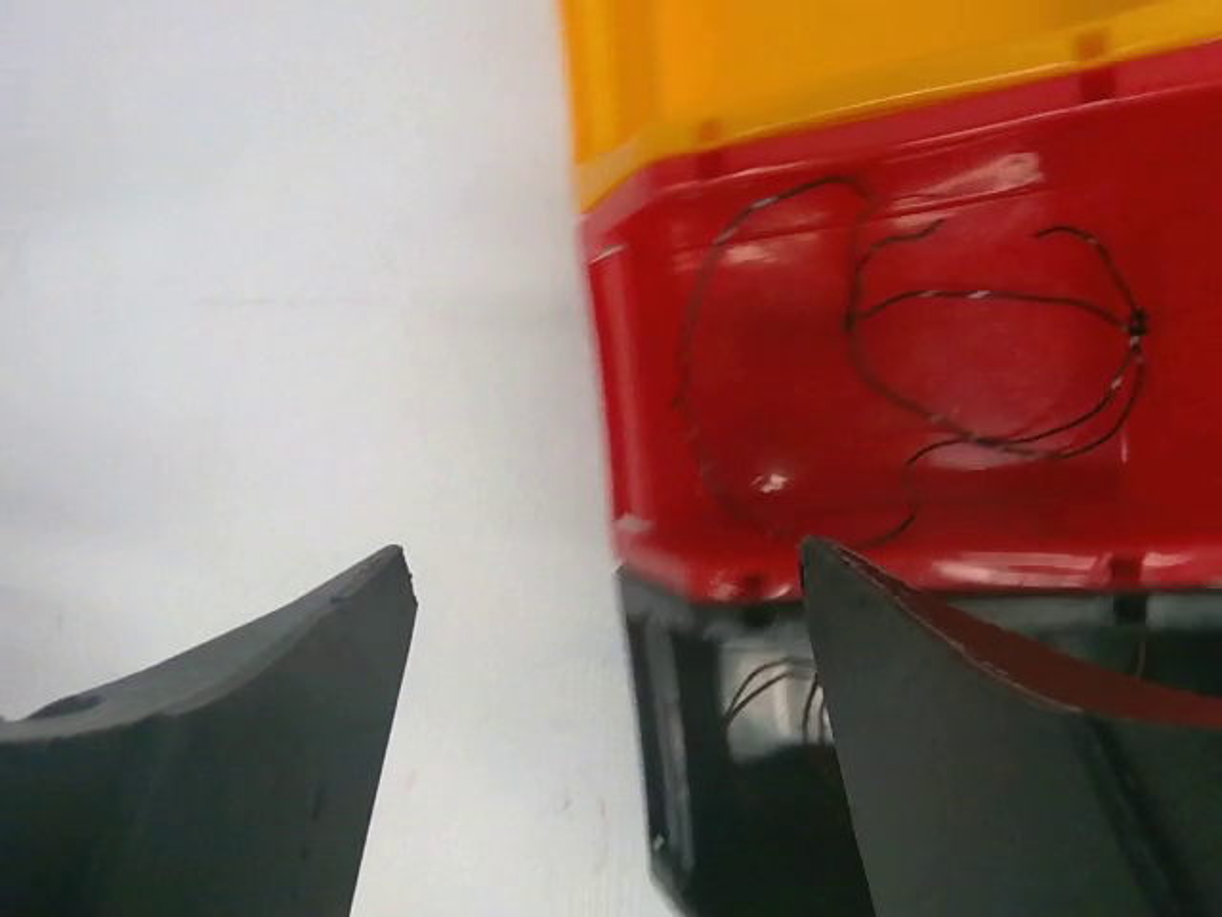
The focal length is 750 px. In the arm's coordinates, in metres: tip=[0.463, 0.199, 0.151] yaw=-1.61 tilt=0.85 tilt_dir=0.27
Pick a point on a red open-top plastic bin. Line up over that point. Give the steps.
Red open-top plastic bin: pixel (825, 449)
Where the gripper would land: (728, 485)
Error right in the picture ≈ 0.035 m
Error up in the picture ≈ 0.013 m
Picture right, in the arm's axes = (cos(yaw), sin(yaw)) = (cos(-1.61), sin(-1.61)) = (-0.039, -0.999)
Picture up, in the arm's axes = (-sin(yaw), cos(yaw)) = (0.999, -0.039)
Move = error right * picture right + error up * picture up = 0.035 * (-0.039, -0.999) + 0.013 * (0.999, -0.039) = (0.012, -0.035) m
Goal = tip + move = (0.463, 0.199) + (0.012, -0.035) = (0.475, 0.164) m
Distance to move = sqrt(0.012^2 + (-0.035)^2) = 0.037 m
Lined up to begin with (within 0.02 m)? 0.037 >= 0.02, so no
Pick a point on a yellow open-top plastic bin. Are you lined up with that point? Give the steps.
Yellow open-top plastic bin: pixel (673, 77)
Where the gripper would land: (728, 485)
Error right in the picture ≈ -0.021 m
Error up in the picture ≈ 0.147 m
Picture right, in the arm's axes = (cos(yaw), sin(yaw)) = (cos(-1.61), sin(-1.61)) = (-0.039, -0.999)
Picture up, in the arm's axes = (-sin(yaw), cos(yaw)) = (0.999, -0.039)
Move = error right * picture right + error up * picture up = -0.021 * (-0.039, -0.999) + 0.147 * (0.999, -0.039) = (0.148, 0.015) m
Goal = tip + move = (0.463, 0.199) + (0.148, 0.015) = (0.611, 0.214) m
Distance to move = sqrt(0.148^2 + 0.015^2) = 0.149 m
Lined up (within 0.02 m)? 0.149 >= 0.02, so no
